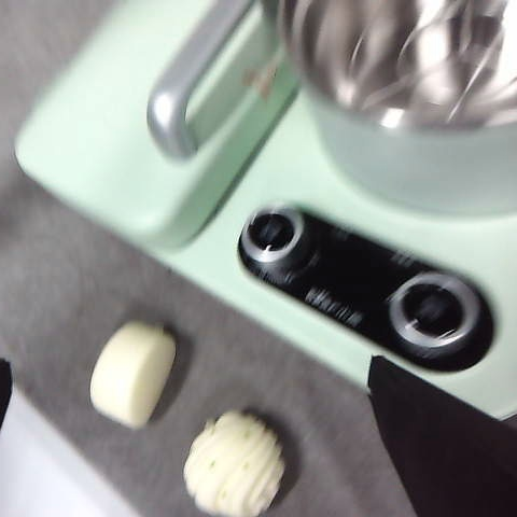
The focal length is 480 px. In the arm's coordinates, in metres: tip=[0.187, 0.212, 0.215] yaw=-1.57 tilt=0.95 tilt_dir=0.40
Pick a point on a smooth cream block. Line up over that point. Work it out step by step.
Smooth cream block: pixel (131, 371)
Where the gripper would land: (348, 450)
Error right in the image ≈ -0.115 m
Error up in the image ≈ 0.045 m
Image right, in the arm's axes = (cos(yaw), sin(yaw)) = (cos(-1.57), sin(-1.57)) = (0.001, -1.000)
Image up, in the arm's axes = (-sin(yaw), cos(yaw)) = (1.000, 0.001)
Move = error right × image right + error up × image up = -0.115 × (0.001, -1.000) + 0.045 × (1.000, 0.001) = (0.045, 0.115) m
New position = tip + move = (0.187, 0.212) + (0.045, 0.115) = (0.232, 0.327) m
Distance to move = √(0.045² + 0.115²) = 0.123 m
Lined up to begin with (within 0.02 m)? 0.123 ≥ 0.02, so no
